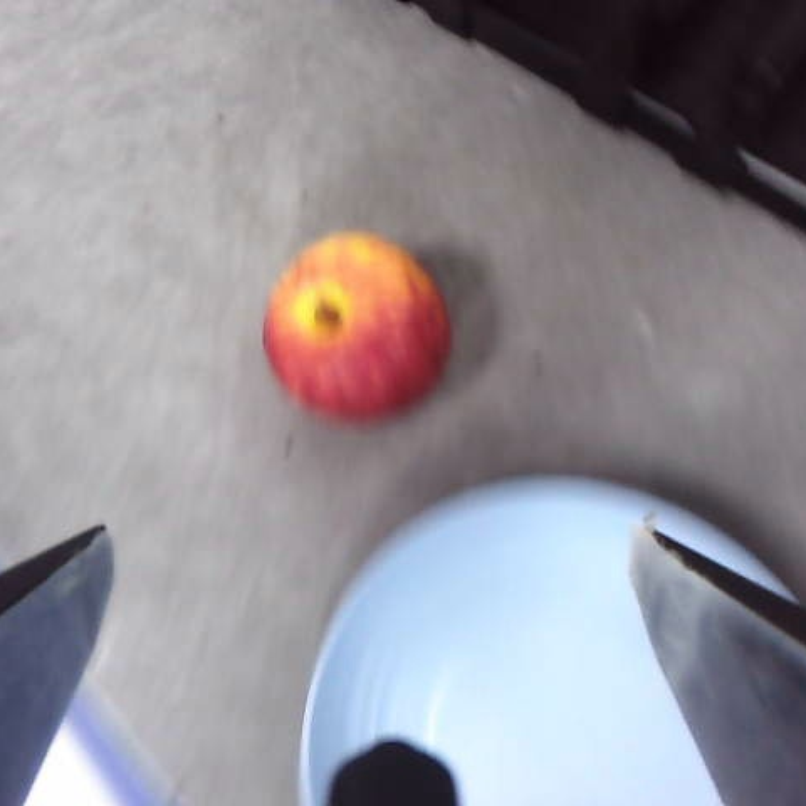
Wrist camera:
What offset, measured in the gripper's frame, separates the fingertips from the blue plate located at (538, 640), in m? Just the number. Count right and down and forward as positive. [0.063, 0.127, 0.133]
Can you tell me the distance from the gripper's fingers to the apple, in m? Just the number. 0.162
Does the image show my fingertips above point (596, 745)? yes
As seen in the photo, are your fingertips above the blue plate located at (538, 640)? yes
